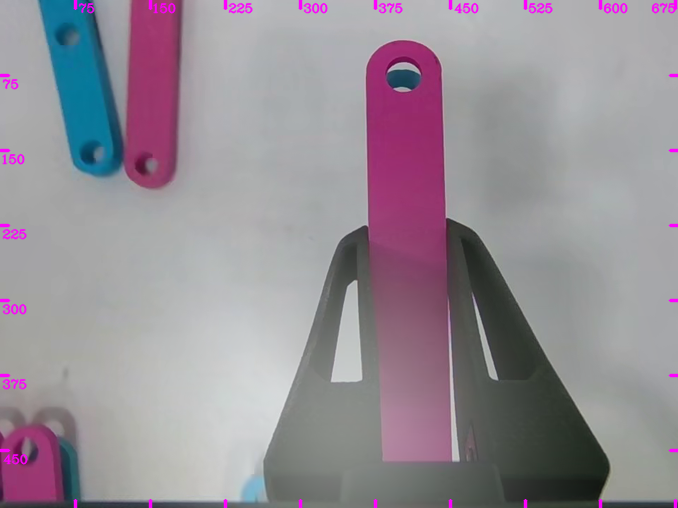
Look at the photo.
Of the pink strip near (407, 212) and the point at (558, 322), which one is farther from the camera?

The point at (558, 322).

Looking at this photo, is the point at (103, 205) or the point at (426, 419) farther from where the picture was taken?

The point at (103, 205).

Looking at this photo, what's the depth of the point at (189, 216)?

~18.6 centimeters.

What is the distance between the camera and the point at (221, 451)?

~17.6 centimeters.

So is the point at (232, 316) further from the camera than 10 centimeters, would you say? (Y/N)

Y.

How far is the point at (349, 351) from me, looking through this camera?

~17.3 centimeters.

